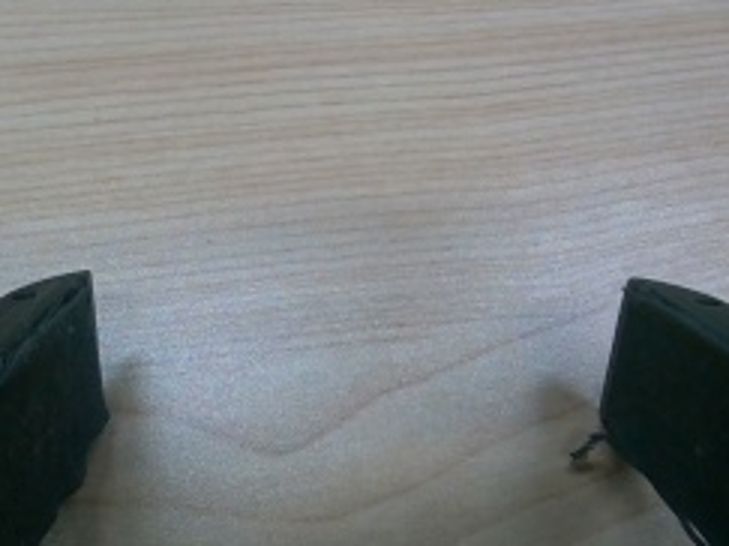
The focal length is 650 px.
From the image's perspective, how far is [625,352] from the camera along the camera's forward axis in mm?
86

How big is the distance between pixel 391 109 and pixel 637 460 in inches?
3.21

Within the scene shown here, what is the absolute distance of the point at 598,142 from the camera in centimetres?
13.6

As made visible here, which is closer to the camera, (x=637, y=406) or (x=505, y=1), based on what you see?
(x=637, y=406)

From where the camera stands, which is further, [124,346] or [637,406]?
[124,346]

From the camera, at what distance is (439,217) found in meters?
0.124

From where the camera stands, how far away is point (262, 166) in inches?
5.00

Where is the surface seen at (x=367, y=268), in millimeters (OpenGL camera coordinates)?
(0, 1, -118)

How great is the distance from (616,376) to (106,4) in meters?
0.132

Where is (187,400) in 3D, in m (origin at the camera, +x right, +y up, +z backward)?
(-0.029, -0.021, -0.103)

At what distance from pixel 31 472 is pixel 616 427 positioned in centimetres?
8.0

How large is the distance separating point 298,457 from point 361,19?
0.324ft

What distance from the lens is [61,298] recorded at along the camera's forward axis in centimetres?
8.0

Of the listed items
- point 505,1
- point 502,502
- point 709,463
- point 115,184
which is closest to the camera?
point 709,463

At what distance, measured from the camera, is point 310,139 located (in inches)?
5.15

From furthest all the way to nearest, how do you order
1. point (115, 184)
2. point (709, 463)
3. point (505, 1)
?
point (505, 1), point (115, 184), point (709, 463)

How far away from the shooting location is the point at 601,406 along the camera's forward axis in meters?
0.106

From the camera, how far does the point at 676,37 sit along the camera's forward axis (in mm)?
152

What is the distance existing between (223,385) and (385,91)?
0.071 metres

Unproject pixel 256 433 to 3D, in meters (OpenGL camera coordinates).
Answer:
(-0.017, -0.026, -0.102)

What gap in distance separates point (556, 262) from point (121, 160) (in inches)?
3.34

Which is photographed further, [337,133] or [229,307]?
[337,133]

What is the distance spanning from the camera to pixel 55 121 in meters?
0.129
